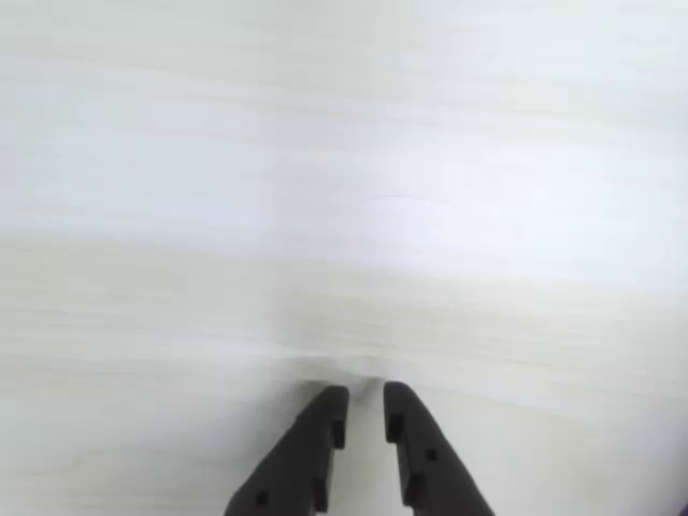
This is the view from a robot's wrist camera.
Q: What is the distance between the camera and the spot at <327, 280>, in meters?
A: Approx. 0.119 meters
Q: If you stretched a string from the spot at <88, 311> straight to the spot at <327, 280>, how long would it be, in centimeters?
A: Approx. 7.6 centimeters
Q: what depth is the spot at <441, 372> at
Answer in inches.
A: Approx. 4.8 inches
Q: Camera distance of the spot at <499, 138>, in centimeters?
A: Approx. 11.9 centimeters
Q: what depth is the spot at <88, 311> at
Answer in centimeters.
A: Approx. 11.8 centimeters
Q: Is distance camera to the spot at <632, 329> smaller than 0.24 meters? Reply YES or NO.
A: YES
